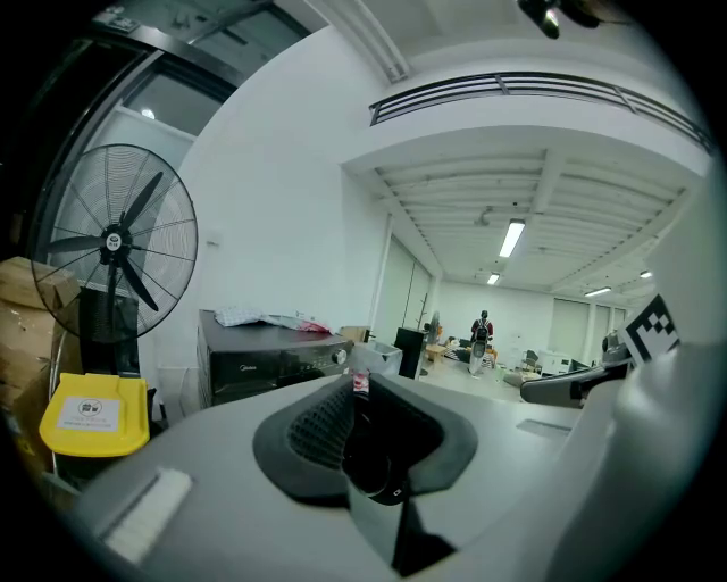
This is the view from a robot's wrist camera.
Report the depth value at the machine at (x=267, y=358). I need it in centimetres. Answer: About 45.1 cm.
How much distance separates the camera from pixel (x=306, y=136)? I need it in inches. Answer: About 44.3 in.
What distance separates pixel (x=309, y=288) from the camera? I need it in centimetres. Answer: About 144.4 cm.
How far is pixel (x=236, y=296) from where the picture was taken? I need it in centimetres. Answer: About 97.0 cm.
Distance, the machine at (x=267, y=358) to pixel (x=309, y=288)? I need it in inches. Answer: About 40.7 in.
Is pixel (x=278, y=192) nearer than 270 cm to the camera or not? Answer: Yes.
